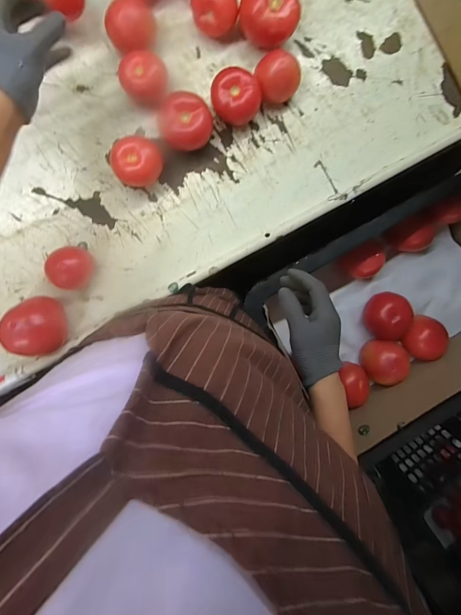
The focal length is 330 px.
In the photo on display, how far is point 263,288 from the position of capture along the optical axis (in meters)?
0.49

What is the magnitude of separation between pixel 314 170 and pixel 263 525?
46.9 centimetres

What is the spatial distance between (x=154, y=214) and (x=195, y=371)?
1.154ft

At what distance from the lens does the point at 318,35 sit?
44.9 cm

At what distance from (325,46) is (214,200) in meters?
0.31

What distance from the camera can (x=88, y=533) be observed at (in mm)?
134

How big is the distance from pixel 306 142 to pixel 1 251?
49.7cm

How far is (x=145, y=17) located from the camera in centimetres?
39.5

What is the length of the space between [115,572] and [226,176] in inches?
18.23

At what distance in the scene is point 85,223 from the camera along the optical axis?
1.594ft

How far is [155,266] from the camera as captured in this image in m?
0.51

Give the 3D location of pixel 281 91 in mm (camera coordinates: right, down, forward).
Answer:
(76, -325, 432)

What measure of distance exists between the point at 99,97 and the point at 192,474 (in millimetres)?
518

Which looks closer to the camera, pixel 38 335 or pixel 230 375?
pixel 230 375

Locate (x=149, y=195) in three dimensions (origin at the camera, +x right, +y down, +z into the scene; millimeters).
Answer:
(-125, -177, 483)

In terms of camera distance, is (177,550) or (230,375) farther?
(230,375)

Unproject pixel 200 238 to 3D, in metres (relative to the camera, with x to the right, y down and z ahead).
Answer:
(-0.047, -0.115, 0.499)

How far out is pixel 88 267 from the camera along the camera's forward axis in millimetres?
492

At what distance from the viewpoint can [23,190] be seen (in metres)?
0.47

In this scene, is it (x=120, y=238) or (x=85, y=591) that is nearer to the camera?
(x=85, y=591)

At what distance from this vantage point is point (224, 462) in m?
0.18

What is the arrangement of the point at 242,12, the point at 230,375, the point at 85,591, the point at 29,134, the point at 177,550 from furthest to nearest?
the point at 29,134 → the point at 242,12 → the point at 230,375 → the point at 177,550 → the point at 85,591

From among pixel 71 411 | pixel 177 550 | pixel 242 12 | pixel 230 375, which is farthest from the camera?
pixel 242 12
